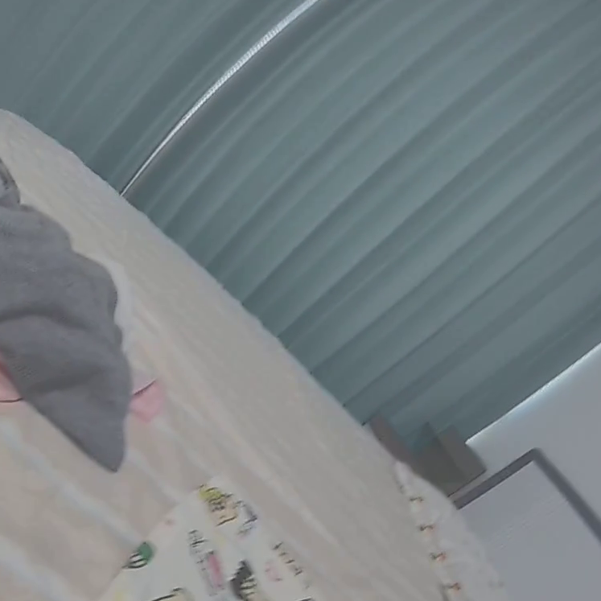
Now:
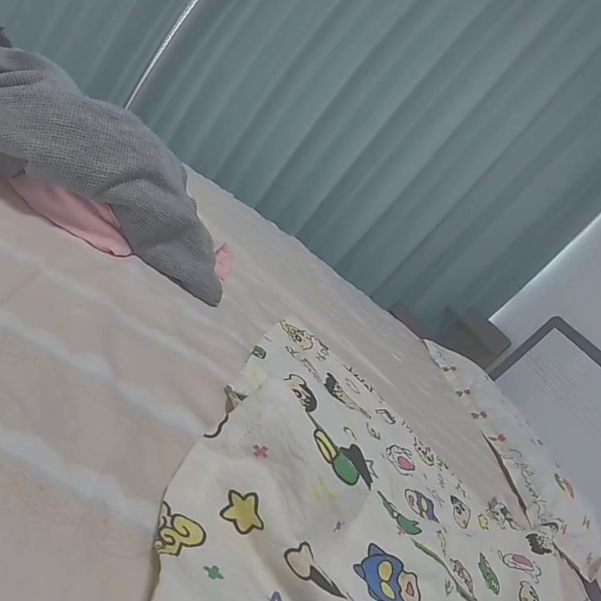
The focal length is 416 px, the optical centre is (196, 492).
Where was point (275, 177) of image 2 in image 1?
[271, 271]
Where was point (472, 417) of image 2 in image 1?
[430, 559]
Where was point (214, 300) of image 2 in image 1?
[113, 465]
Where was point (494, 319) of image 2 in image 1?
[472, 442]
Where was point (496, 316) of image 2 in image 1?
[474, 439]
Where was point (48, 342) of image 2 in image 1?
out of view
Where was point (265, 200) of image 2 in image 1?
[256, 292]
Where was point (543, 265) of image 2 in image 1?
[529, 391]
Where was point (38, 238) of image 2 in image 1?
out of view
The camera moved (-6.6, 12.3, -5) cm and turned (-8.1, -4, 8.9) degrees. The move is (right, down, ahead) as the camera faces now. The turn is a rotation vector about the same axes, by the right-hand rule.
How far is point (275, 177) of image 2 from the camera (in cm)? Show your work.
Match in image 1: (271, 271)
Lens distortion: too large to triangulate
Depth by eye ≈ 122.6 cm
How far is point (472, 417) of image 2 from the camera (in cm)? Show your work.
Match in image 1: (430, 559)
Lens distortion: too large to triangulate
Depth by eye ≈ 90.6 cm
